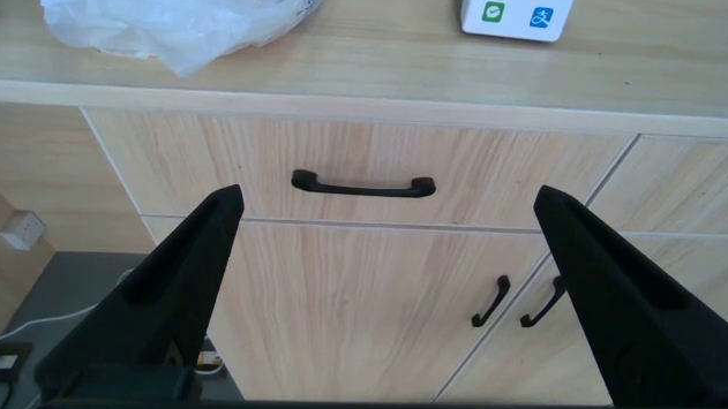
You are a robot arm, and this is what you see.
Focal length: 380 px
1. I need to know: is pixel (678, 349) nearer the camera than the drawer handle is? Return JSON.
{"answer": true}
